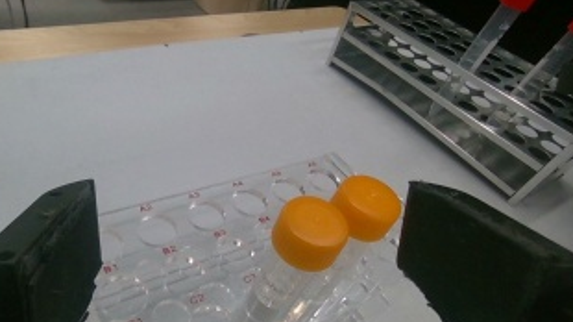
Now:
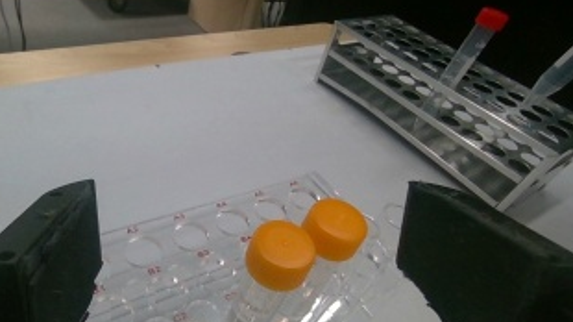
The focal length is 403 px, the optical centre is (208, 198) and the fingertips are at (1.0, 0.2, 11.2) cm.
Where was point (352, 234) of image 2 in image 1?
[384, 212]
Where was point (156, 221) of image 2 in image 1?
[170, 199]
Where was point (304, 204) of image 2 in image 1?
[322, 185]
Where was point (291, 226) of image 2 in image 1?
[321, 202]
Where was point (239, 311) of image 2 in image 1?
[260, 293]
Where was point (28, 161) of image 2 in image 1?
[34, 139]
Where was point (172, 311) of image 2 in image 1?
[188, 293]
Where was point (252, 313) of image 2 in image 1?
[273, 295]
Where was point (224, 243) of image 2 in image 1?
[241, 223]
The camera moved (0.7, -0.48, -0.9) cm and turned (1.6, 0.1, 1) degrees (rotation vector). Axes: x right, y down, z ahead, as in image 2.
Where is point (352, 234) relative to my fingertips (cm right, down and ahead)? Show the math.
Same point in image 1: (384, 212)
Lens distortion: small
Corrected for the turn = (384, 212) rotated by (-1.6, -0.1, -1) degrees = (384, 220)
Parallax in x = 384 - 352 = 32 px
Pixels from centre = 384 - 208 = 176 px
Depth = (focal length × move right - pixels from centre × move ahead) / parallax = (403 × 0.7 - 176 × (-0.9)) / 32 = (282.1 - (-158.4)) / 32 = 440.5 / 32 = 13.8 cm
Right of the camera = (x - centre x) × depth / focal length = (352 - 208) × 13.8 / 403 = 4.9 cm
Down from the camera = (y - centre y) × depth / focal length = (234 - 198) × 13.8 / 403 = 1.2 cm
From the fingertips = (right, down, depth) - fingertips = (4.9, 1.2, 13.8) - (1.0, 0.2, 11.2) = (3.9, 1.0, 2.6) cm
Between the fingers? no
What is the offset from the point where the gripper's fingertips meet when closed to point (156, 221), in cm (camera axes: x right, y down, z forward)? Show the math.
Same point in image 1: (170, 199)
Lens distortion: small
Corrected for the turn = (170, 199) rotated by (-1.6, -0.1, -1) degrees = (169, 211)
Parallax in x = 169 - 156 = 13 px
Pixels from centre = 169 - 208 = -39 px
Depth = (focal length × move right - pixels from centre × move ahead) / parallax = (403 × 0.7 - (-39) × (-0.9)) / 13 = (282.1 - 35.1) / 13 = 247 / 13 = 19.0 cm
Right of the camera = (x - centre x) × depth / focal length = (156 - 208) × 19.0 / 403 = -2.5 cm
Down from the camera = (y - centre y) × depth / focal length = (221 - 198) × 19.0 / 403 = 1.1 cm
From the fingertips = (right, down, depth) - fingertips = (-2.5, 1.1, 19.0) - (1.0, 0.2, 11.2) = (-3.5, 0.9, 7.8) cm
Between the fingers? no
